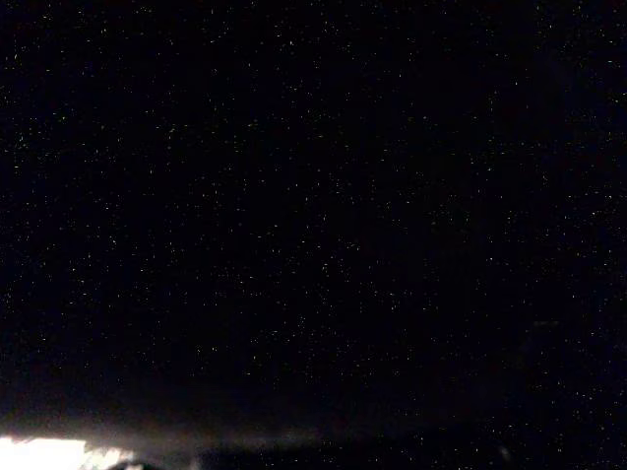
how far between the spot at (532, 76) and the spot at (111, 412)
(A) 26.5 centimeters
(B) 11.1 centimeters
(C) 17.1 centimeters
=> B
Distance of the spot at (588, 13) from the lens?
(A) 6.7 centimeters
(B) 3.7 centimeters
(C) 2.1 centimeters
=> A
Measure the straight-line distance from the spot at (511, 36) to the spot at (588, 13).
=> 1.2 centimeters
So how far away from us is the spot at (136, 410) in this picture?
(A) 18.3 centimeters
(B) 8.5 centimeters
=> B
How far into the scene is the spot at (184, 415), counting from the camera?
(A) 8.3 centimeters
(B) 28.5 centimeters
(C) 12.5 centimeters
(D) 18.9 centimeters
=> A
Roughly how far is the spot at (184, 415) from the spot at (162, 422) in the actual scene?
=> 0.5 centimeters
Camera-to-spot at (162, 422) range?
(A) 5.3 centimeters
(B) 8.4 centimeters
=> B
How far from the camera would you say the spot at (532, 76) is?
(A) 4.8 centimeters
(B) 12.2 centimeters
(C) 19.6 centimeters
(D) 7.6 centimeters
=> D
